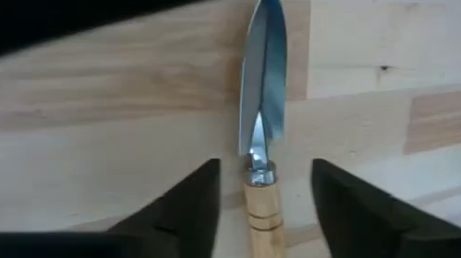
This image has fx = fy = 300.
Does the gripper overshoot the silver blade at pixel (262,92) with its fingertips when it advances 2.7in in its pointing direction?
A. No B. Yes

B.

Vertically in the frame, which direction is the pale wooden handle at pixel (264,234) from the silver blade at pixel (262,92): down or up?
A. down B. up

A.

